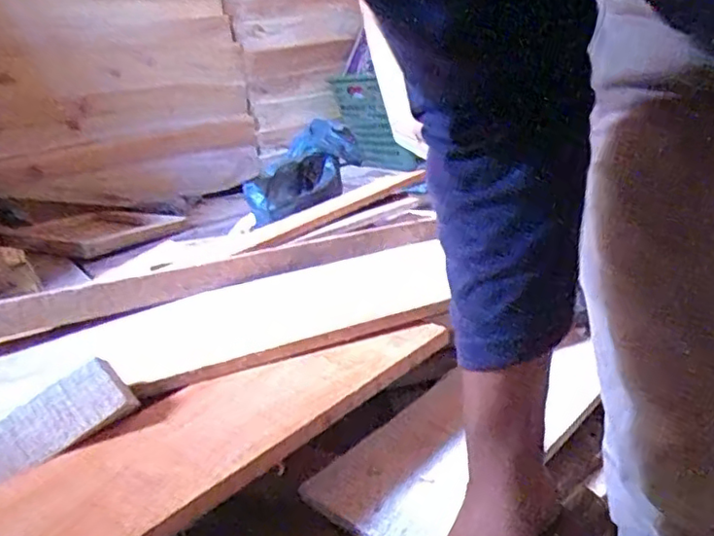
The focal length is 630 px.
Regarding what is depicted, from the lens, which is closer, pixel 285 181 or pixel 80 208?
pixel 285 181

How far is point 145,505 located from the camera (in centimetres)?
39.1

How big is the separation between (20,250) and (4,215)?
0.137 metres

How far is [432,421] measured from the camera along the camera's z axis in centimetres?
55.3

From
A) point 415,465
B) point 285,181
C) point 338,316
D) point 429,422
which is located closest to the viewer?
point 415,465

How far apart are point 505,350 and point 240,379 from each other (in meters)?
0.245

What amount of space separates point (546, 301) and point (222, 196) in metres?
1.427

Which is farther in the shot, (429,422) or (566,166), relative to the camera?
(429,422)

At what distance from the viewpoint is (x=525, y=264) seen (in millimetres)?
346

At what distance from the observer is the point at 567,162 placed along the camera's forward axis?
345 mm

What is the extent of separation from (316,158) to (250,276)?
0.500 m

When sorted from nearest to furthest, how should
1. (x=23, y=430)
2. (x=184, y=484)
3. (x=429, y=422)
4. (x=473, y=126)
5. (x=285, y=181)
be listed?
1. (x=473, y=126)
2. (x=184, y=484)
3. (x=23, y=430)
4. (x=429, y=422)
5. (x=285, y=181)

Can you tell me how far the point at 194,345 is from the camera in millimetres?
673

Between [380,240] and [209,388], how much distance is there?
330mm

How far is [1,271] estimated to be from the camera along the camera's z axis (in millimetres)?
1450

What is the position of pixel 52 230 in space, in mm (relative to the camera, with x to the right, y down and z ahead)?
(-778, -97, 1700)

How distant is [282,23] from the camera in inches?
71.65

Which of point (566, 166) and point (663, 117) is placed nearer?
point (566, 166)

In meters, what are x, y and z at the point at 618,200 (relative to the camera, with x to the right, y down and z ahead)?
(0.188, -0.048, 0.434)

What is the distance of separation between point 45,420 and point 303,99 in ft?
5.385

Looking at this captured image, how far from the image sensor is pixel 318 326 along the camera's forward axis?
775mm

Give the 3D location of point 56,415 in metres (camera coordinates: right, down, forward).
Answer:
(-0.205, 0.102, 0.450)

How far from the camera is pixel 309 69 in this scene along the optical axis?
6.519 ft
